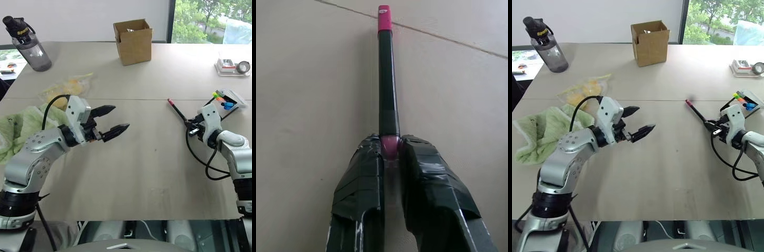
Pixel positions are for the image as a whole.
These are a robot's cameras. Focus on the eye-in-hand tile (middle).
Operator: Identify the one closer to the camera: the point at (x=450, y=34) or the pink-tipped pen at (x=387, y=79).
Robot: The pink-tipped pen at (x=387, y=79).
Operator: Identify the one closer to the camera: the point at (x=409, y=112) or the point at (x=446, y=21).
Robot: The point at (x=409, y=112).
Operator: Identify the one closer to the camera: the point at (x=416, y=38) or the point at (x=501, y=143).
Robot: The point at (x=501, y=143).
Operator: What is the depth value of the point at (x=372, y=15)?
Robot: 17.5cm.
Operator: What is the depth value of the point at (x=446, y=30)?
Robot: 16.3cm.
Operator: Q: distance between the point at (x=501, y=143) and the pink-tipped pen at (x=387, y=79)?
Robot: 7.0cm.
